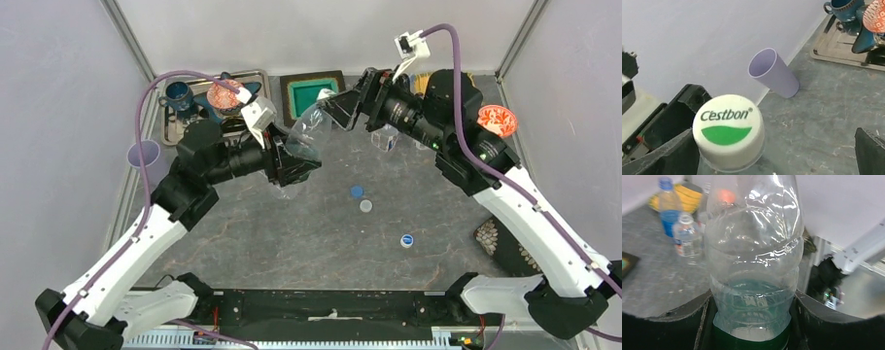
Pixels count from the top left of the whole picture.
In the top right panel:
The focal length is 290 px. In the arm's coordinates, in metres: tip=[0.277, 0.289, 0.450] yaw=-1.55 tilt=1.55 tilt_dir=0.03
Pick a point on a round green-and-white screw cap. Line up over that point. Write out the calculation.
Round green-and-white screw cap: pixel (728, 130)
Spot straight below the gripper: (778, 134)
Error right in the picture ~ -0.007 m
Error up in the picture ~ -0.009 m
Picture right, in the arm's axes = (cos(yaw), sin(yaw)) = (cos(-1.55), sin(-1.55)) = (0.021, -1.000)
Picture up, in the arm's axes = (-sin(yaw), cos(yaw)) = (1.000, 0.021)
Move = error right * picture right + error up * picture up = -0.007 * (0.021, -1.000) + (-0.009) * (1.000, 0.021) = (-0.009, 0.007) m
New position = tip + move = (0.277, 0.289) + (-0.009, 0.007) = (0.268, 0.296) m
Length of the move = sqrt((-0.009)**2 + 0.007**2) = 0.011 m
Already lined up (within 0.02 m)? 0.011 < 0.02, so yes
